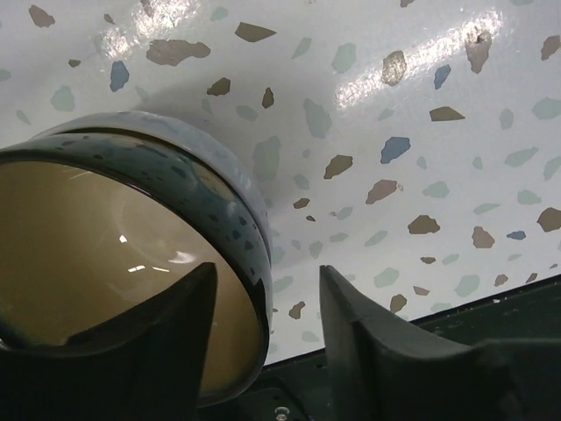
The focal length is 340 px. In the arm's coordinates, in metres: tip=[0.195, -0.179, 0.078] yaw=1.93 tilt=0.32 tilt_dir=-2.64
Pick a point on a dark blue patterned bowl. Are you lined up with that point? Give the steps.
Dark blue patterned bowl: pixel (73, 254)
Going straight down, the gripper lands at: (267, 269)
Offset right in the image ~ -0.090 m
Offset up in the image ~ 0.000 m
Image right, in the arm's axes = (cos(yaw), sin(yaw)) = (cos(1.93), sin(1.93)) = (-0.352, 0.936)
Image up, in the arm's axes = (-sin(yaw), cos(yaw)) = (-0.936, -0.352)
Move = offset right * image right + offset up * image up = -0.090 * (-0.352, 0.936) + 0.000 * (-0.936, -0.352) = (0.032, -0.084) m
New position = tip + move = (0.195, -0.179) + (0.032, -0.084) = (0.227, -0.263) m
Length of the move = sqrt(0.032**2 + (-0.084)**2) = 0.090 m
Lined up (within 0.02 m)? 0.090 >= 0.02, so no
